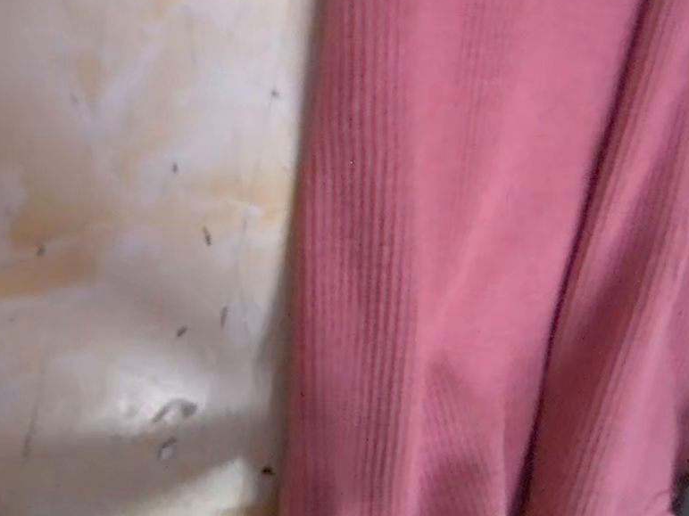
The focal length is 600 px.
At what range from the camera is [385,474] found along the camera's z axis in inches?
4.37

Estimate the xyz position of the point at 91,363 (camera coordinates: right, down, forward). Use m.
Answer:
(-0.038, 0.015, 0.084)

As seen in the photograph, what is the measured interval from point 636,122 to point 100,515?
0.432 feet

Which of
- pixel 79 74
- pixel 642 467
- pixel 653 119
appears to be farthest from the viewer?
pixel 642 467

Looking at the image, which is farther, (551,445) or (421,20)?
(551,445)

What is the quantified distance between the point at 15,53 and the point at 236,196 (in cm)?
3.7

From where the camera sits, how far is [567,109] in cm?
13.3

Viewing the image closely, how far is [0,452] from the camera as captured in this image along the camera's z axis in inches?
3.06

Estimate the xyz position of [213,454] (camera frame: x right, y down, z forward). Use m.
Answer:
(-0.023, 0.032, 0.102)

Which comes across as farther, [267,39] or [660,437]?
[660,437]

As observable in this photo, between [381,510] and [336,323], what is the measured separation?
0.035 metres

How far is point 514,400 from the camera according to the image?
146 mm

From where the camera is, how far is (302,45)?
0.096 meters

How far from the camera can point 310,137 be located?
0.328 feet

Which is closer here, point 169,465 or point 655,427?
point 169,465

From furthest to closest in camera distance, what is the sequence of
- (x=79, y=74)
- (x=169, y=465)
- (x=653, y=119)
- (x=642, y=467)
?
(x=642, y=467) → (x=653, y=119) → (x=169, y=465) → (x=79, y=74)

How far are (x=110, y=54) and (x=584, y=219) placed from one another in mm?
110

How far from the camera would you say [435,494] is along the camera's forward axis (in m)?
0.129

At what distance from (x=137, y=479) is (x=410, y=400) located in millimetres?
49

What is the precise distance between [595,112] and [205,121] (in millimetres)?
90

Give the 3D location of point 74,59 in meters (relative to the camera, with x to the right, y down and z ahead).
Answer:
(-0.035, -0.024, 0.075)

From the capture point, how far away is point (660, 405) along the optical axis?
0.176m

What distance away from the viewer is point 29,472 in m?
0.081
